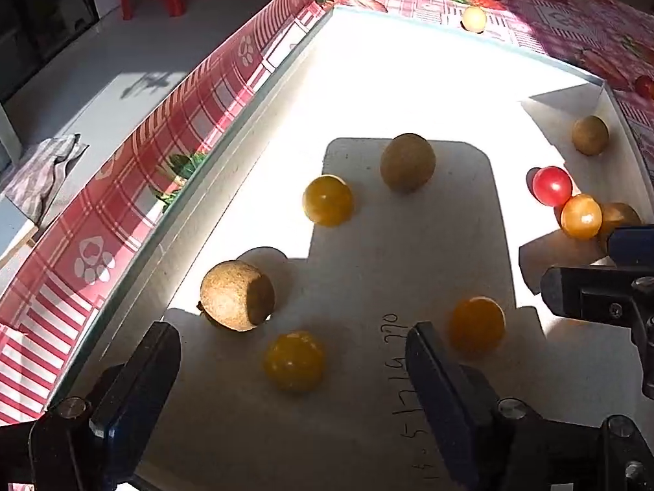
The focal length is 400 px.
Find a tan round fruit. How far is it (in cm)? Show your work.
Pixel: (236, 296)
Edges: (205, 274), (268, 316)
Size in pixels = √((268 − 205)² + (316 − 274)²) = 76 px
Physical size ≈ 2.5 cm
Distance = focal length × physical size ÷ size in pixels = 400 × 2.5 ÷ 76 = 13.2 cm
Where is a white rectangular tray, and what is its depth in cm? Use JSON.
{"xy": [333, 475], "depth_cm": 10.9}
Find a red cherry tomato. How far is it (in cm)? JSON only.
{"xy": [553, 185], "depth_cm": 16.3}
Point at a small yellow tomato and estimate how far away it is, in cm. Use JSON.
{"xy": [293, 361], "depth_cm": 11.9}
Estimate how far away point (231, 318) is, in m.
0.13
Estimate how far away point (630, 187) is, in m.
0.16
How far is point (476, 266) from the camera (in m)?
0.15
